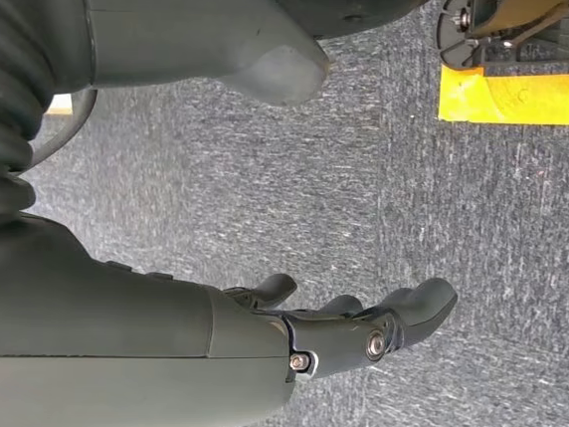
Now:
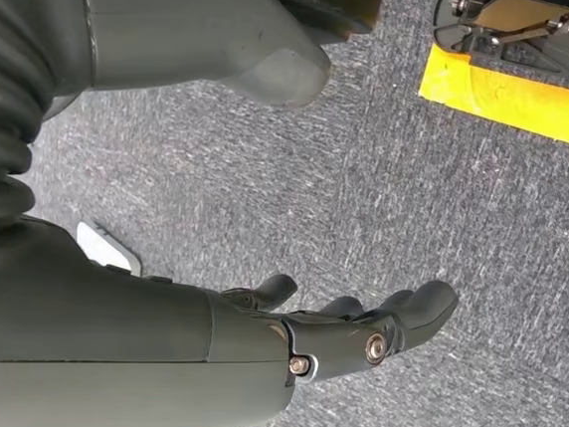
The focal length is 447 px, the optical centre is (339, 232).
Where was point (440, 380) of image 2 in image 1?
[535, 411]
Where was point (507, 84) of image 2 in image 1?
[529, 84]
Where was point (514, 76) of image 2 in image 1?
[534, 75]
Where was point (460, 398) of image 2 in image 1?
out of view
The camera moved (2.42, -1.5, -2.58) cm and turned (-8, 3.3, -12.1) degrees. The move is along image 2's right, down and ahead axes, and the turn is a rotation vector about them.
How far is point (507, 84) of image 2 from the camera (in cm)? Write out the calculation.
Same point in image 1: (529, 84)
Lens distortion: small
With the camera's turn undone = (529, 84) rotated by (8, -3.3, 12.1) degrees = (542, 59)
Parallax in x = 542 - 507 = 35 px
Pixels from centre = 542 - 339 = 203 px
Depth = (focal length * move right - pixels from centre * move ahead) / parallax = (447 * 2.42 - 203 * (-2.58)) / 35 = (1081.74 - (-523.74)) / 35 = 1605.48 / 35 = 45.9 cm
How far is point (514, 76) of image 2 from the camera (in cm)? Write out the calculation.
Same point in image 1: (534, 75)
Lens distortion: small
With the camera's turn undone = (534, 75) rotated by (8, -3.3, 12.1) degrees = (549, 51)
Parallax in x = 549 - 514 = 35 px
Pixels from centre = 549 - 339 = 210 px
Depth = (focal length * move right - pixels from centre * move ahead) / parallax = (447 * 2.42 - 210 * (-2.58)) / 35 = (1081.74 - (-541.8)) / 35 = 1623.54 / 35 = 46.4 cm
